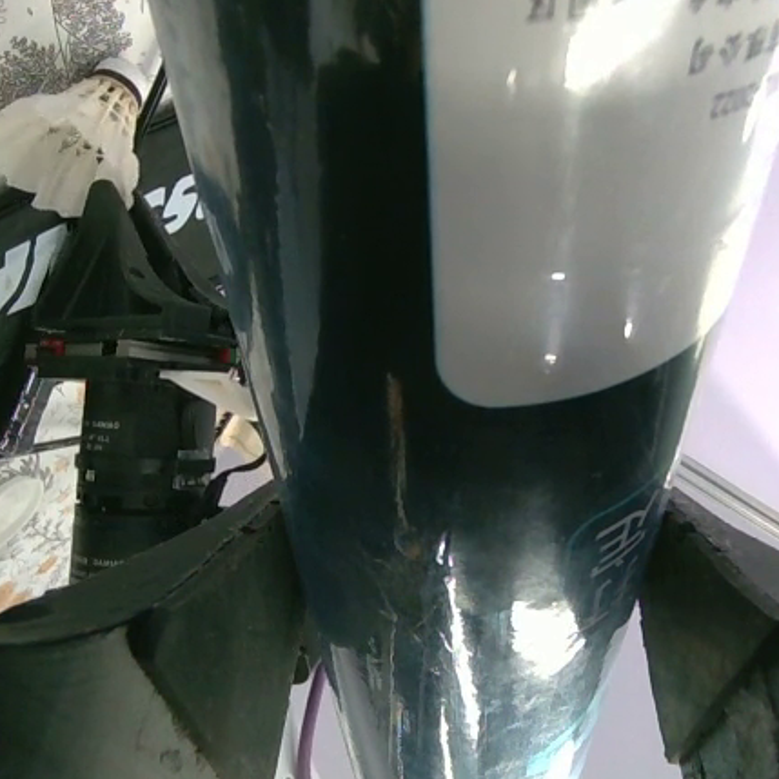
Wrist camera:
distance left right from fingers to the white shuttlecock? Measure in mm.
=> left: 211 millimeters
